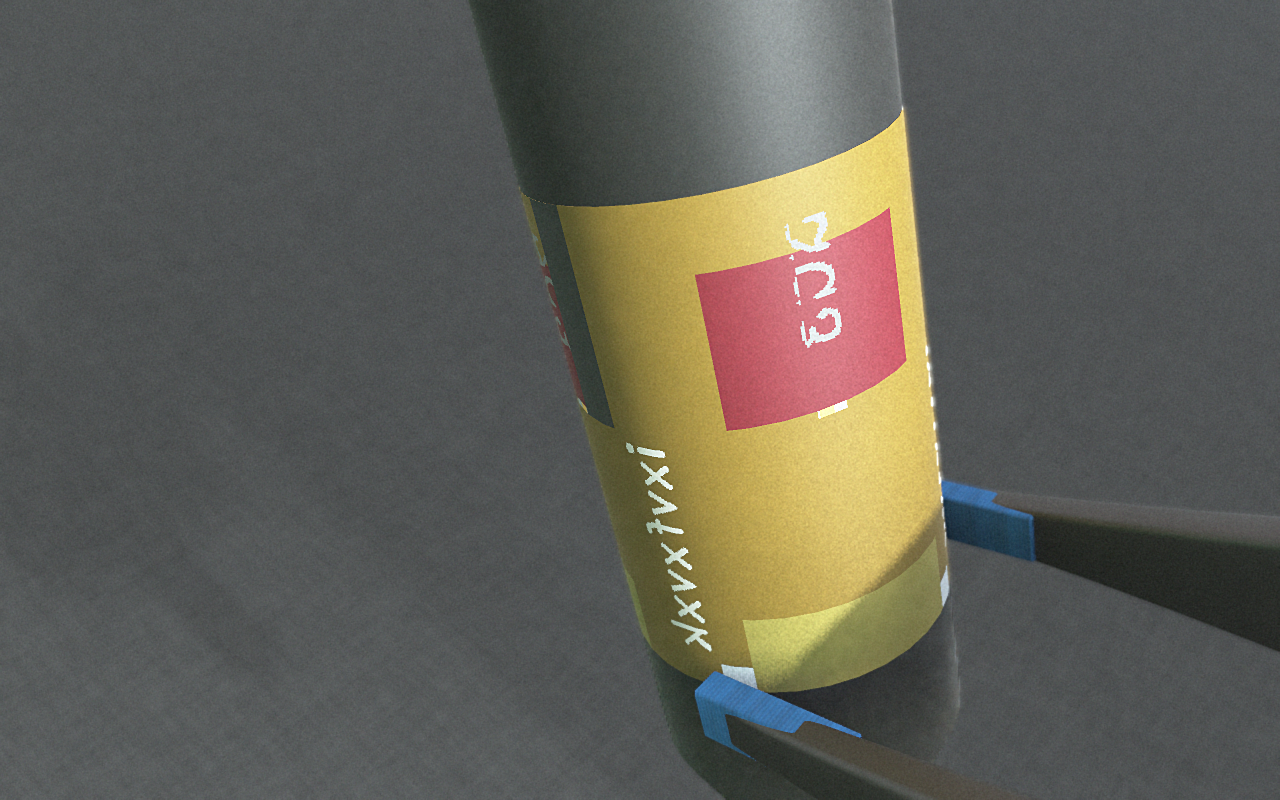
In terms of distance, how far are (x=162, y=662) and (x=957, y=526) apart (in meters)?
0.573

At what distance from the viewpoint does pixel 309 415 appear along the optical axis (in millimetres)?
875

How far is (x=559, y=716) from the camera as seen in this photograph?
2.126 ft

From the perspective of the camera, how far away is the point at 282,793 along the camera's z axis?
1.946 feet

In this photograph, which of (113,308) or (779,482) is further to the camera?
(113,308)

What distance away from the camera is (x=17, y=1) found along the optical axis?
1707 millimetres

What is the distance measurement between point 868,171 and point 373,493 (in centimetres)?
68.0

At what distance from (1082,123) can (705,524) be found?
1592 mm

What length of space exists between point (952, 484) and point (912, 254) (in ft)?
0.280

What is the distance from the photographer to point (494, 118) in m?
1.436

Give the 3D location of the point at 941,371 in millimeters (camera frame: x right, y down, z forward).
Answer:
(291, -27, 995)

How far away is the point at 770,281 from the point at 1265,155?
1.653m

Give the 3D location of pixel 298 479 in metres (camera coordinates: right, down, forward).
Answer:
(-0.268, 0.062, 0.809)

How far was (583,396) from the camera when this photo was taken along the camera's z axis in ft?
0.692

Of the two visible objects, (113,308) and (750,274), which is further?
(113,308)

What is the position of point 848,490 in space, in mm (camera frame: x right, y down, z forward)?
(40, 18, 199)

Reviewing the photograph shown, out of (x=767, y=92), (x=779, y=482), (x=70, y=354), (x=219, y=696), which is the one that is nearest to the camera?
(x=767, y=92)

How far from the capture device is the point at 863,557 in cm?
20.7

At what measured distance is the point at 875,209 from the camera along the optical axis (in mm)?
183

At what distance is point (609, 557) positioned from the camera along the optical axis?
0.763 metres

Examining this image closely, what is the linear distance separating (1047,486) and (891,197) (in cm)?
74.9

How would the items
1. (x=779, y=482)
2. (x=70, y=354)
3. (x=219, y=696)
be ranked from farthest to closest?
(x=70, y=354)
(x=219, y=696)
(x=779, y=482)
